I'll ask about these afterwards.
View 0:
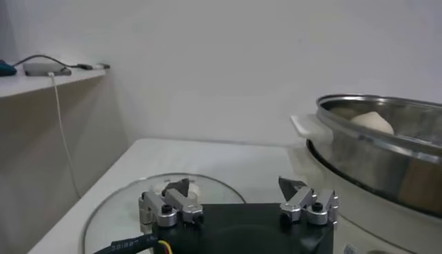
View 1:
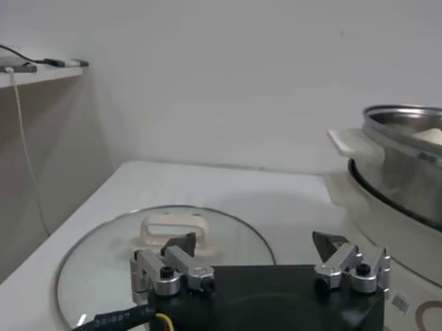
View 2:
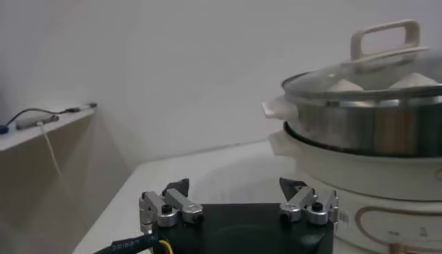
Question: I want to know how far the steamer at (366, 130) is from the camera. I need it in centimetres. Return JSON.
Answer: {"answer_cm": 24.1}

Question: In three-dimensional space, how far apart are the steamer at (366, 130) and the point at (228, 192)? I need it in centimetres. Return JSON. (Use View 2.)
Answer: {"answer_cm": 32.5}

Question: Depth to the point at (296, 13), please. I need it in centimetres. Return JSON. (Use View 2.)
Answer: {"answer_cm": 63.2}

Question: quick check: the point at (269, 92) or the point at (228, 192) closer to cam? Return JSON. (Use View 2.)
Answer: {"answer": "point at (228, 192)"}

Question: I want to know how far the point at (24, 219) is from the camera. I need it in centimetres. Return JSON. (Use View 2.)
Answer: {"answer_cm": 82.0}

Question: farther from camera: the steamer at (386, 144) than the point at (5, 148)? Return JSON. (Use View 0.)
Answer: {"answer": false}

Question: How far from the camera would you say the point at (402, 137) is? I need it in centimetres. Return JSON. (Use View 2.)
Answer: {"answer_cm": 22.5}

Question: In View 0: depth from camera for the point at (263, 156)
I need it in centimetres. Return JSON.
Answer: {"answer_cm": 66.5}

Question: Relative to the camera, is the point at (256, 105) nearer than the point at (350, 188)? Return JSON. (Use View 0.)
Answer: {"answer": false}

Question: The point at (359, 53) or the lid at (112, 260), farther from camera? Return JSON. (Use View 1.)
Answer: {"answer": "point at (359, 53)"}

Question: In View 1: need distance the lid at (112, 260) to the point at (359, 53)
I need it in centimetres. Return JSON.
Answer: {"answer_cm": 61.2}

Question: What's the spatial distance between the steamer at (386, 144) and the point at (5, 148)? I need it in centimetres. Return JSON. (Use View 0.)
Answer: {"answer_cm": 105.9}

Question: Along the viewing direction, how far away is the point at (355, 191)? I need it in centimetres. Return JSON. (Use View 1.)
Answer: {"answer_cm": 33.3}

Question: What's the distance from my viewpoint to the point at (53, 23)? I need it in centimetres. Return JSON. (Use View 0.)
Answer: {"answer_cm": 64.1}

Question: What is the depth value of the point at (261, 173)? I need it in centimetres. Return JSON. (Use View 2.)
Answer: {"answer_cm": 55.5}

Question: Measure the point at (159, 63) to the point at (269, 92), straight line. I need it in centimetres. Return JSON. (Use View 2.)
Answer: {"answer_cm": 34.6}

